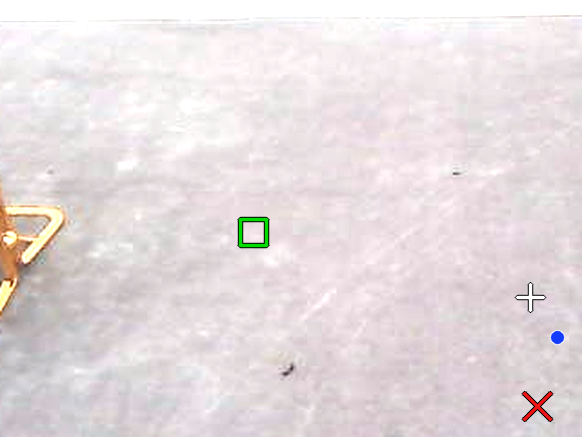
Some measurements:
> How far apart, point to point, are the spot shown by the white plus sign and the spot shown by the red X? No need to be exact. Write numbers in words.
seven centimetres
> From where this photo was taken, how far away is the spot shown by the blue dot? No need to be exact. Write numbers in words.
thirty-two centimetres
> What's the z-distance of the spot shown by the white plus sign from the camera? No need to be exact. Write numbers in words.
thirty-four centimetres
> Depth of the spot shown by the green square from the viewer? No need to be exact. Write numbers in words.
forty-one centimetres
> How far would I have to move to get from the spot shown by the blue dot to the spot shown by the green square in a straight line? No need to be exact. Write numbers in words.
sixteen centimetres
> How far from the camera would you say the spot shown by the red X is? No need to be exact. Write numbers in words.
twenty-nine centimetres
